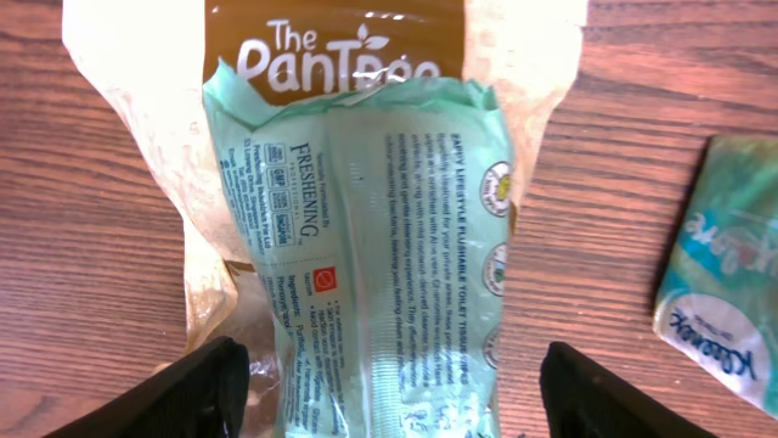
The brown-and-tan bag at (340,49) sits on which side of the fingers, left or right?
left

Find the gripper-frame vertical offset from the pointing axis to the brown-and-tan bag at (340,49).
It's 67 mm up in the gripper's frame.

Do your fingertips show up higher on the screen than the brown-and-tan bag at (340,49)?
No.

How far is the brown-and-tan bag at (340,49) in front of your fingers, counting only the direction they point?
36 mm or so.

